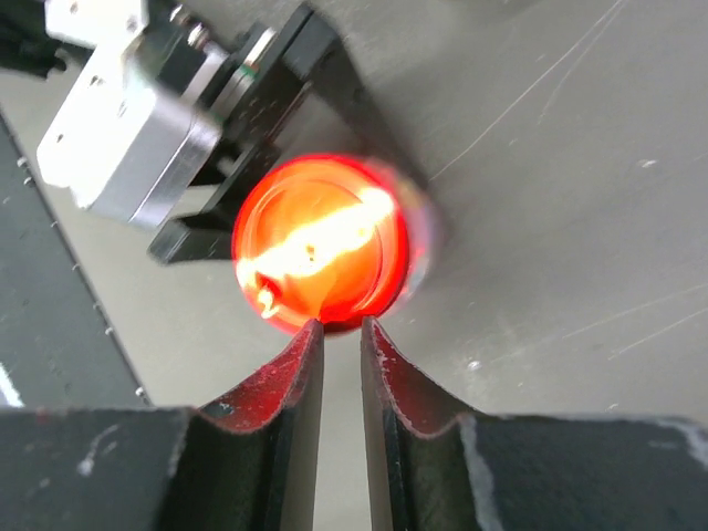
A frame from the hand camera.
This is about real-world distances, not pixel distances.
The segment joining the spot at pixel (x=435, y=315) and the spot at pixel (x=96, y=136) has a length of 0.208 m.
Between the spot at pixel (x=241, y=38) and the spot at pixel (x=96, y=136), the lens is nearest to the spot at pixel (x=96, y=136).
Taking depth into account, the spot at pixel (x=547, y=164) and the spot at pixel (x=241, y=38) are 0.174 m apart.
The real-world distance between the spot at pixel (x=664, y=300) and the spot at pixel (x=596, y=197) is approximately 0.069 m.
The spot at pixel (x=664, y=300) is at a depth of 0.239 m.
